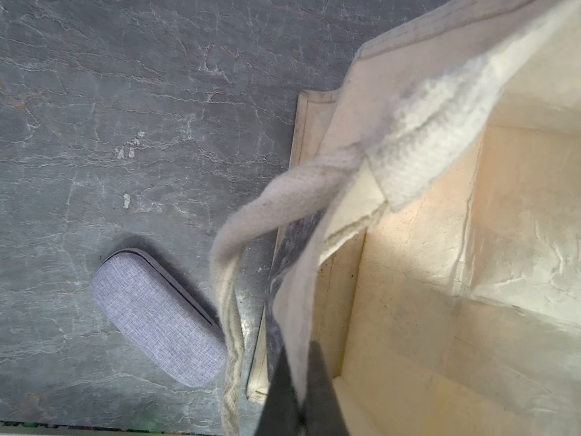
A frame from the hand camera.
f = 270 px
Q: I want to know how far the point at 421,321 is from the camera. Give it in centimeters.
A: 31.4 cm
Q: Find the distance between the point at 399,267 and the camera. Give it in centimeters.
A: 33.5 cm
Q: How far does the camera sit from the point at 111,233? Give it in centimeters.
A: 28.7 cm
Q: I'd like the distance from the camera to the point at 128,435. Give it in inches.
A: 12.2 in
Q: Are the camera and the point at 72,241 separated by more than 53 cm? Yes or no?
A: No
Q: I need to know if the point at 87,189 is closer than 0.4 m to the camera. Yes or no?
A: Yes
